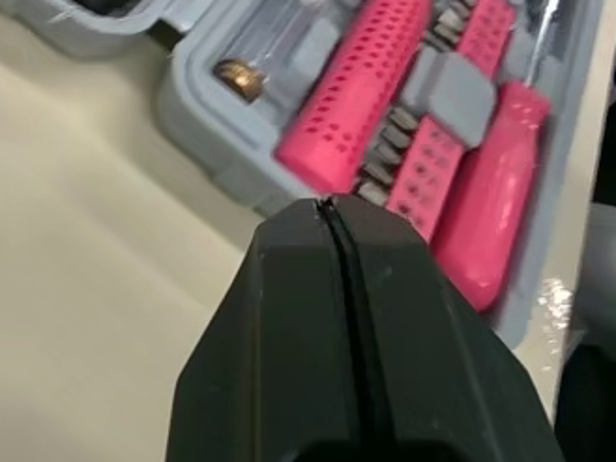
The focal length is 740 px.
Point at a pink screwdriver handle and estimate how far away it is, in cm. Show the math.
Pixel: (484, 216)
Edges: (455, 183), (525, 204)
Span in the image = √((525 − 455)² + (204 − 183)²) = 73 px
Real span ≈ 2.2 cm
Depth = focal length × real span / span in the image = 740 × 2.2 / 73 = 22.3 cm
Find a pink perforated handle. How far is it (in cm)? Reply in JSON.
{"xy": [330, 135], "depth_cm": 19.6}
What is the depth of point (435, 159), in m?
0.21
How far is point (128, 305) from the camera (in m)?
0.17
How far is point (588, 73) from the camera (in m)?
0.30
